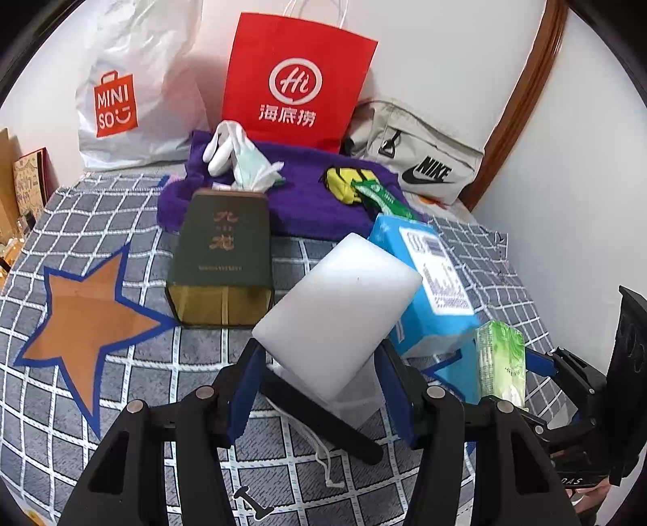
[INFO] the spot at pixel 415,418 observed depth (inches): 2.7
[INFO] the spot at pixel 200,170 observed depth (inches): 11.2
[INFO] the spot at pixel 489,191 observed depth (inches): 24.3
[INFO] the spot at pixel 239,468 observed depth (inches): 5.2
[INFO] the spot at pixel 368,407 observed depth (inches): 7.5
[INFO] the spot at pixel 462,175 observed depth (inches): 18.7
